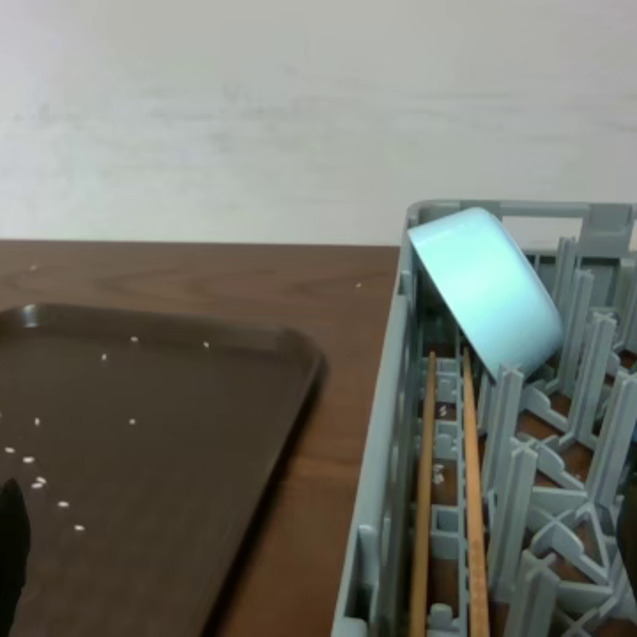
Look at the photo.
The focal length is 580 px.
### Exercise: find the lateral displacement from the fingertips to the bowl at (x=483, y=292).
8.3 cm to the right.

### How far does the TCP still need to travel forward to reach the level of the bowl?
21.7 cm.

